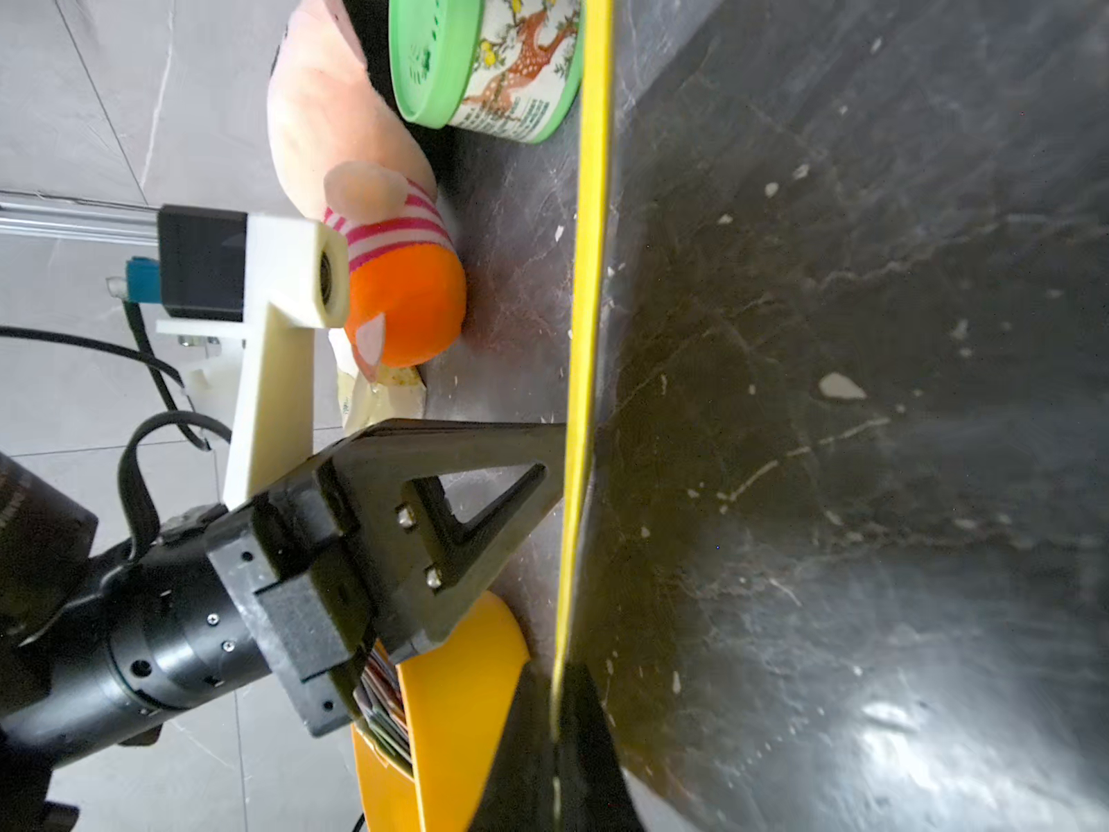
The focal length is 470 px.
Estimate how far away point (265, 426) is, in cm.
14.0
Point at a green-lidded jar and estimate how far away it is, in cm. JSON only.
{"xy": [487, 59], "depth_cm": 14.8}
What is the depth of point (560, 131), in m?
0.180
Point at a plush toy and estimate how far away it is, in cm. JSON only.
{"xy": [386, 215], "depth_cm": 21.5}
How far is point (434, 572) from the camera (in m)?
0.150
